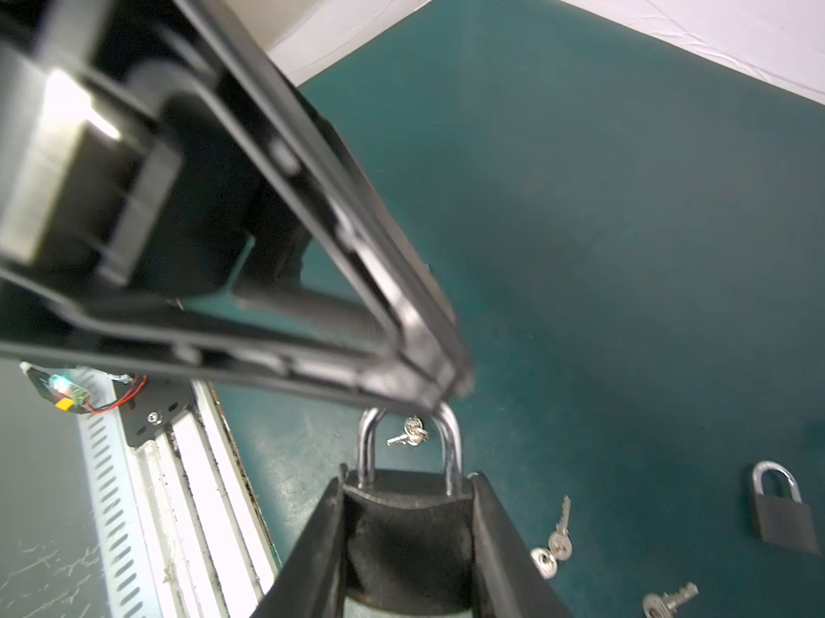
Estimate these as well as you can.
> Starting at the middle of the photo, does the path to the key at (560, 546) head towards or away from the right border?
Towards
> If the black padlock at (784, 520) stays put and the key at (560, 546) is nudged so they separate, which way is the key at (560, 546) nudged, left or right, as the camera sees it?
Left
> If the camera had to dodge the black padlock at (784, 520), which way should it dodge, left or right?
Left
